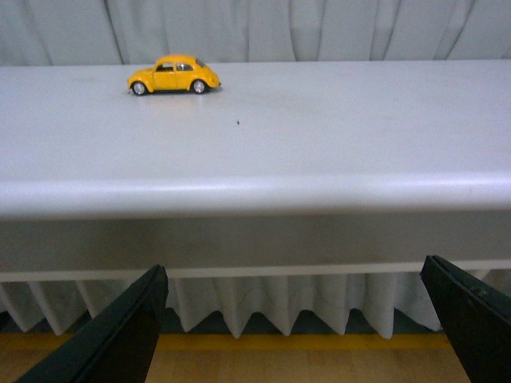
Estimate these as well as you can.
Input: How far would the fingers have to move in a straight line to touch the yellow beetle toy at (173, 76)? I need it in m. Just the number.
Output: 0.362
